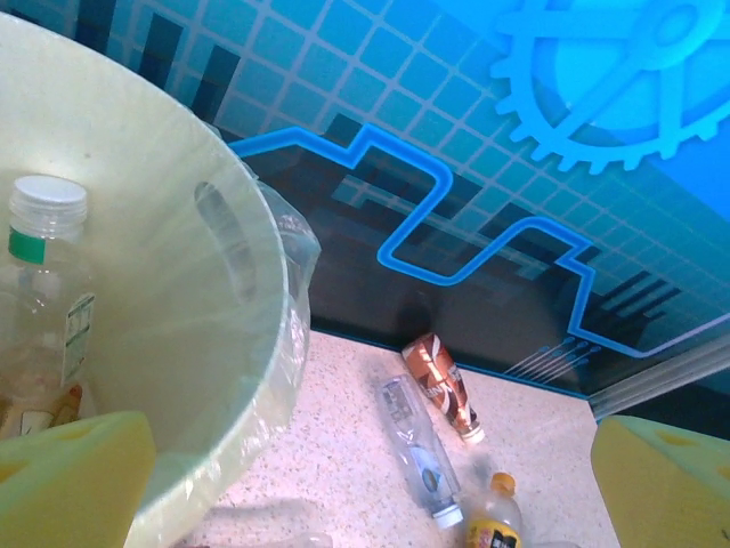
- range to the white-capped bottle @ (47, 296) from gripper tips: 30.2 centimeters
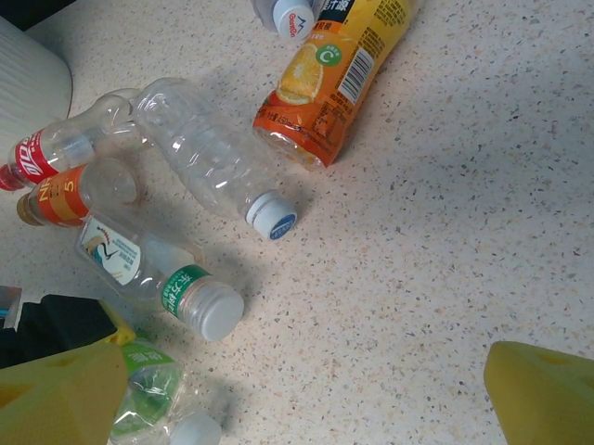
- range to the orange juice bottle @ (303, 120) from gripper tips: 17.5 centimeters
